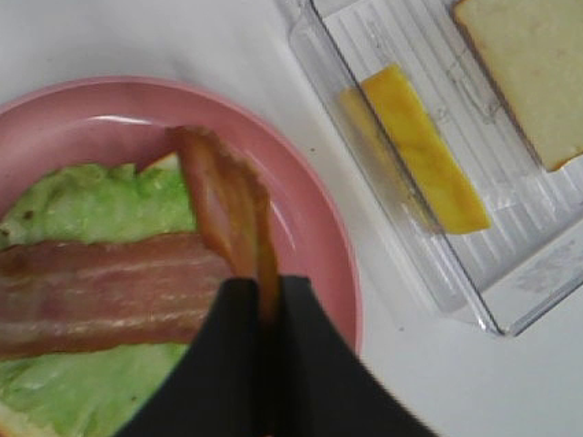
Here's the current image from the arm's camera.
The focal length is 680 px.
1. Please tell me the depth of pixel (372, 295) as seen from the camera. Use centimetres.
around 35.7 cm
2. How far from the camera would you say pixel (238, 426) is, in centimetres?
around 7.6 cm
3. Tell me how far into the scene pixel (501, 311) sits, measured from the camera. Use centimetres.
around 34.6 cm
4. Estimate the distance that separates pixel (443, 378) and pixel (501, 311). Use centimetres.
around 4.9 cm
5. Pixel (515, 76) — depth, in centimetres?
around 37.4 cm
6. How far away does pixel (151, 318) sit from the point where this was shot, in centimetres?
around 28.6 cm
